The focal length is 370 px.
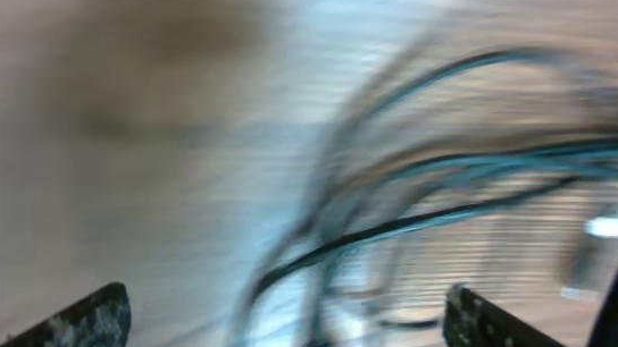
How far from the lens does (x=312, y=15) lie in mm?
119

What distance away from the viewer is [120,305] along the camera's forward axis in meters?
0.09

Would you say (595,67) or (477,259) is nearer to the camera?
(595,67)

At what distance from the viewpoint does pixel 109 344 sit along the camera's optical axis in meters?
0.09

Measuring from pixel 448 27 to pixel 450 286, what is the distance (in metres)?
0.11

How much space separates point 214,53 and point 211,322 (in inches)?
4.59

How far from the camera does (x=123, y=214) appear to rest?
13.8 centimetres

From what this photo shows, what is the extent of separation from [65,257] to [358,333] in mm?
134

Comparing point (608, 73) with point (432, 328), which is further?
point (432, 328)

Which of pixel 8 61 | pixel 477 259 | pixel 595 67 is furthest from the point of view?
pixel 477 259

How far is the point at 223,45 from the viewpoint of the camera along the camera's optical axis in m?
0.12

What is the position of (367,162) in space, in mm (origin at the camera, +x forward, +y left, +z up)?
(143, -22, 4)

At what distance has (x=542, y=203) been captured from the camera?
16.2 cm

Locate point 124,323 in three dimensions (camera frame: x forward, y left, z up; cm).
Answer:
(9.3, 4.8, -3.9)

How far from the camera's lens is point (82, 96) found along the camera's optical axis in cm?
11.9

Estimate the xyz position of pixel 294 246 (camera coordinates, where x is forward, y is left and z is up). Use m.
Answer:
(0.154, 0.006, -0.030)

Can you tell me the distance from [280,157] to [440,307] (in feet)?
0.36

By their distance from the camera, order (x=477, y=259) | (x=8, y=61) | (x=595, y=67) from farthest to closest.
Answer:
(x=477, y=259)
(x=595, y=67)
(x=8, y=61)

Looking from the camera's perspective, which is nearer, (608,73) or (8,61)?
(8,61)

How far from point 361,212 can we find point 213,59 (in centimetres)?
8.2

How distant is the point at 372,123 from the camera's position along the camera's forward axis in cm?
13.7

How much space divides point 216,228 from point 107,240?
43mm

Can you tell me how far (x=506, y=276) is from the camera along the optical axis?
0.18 metres
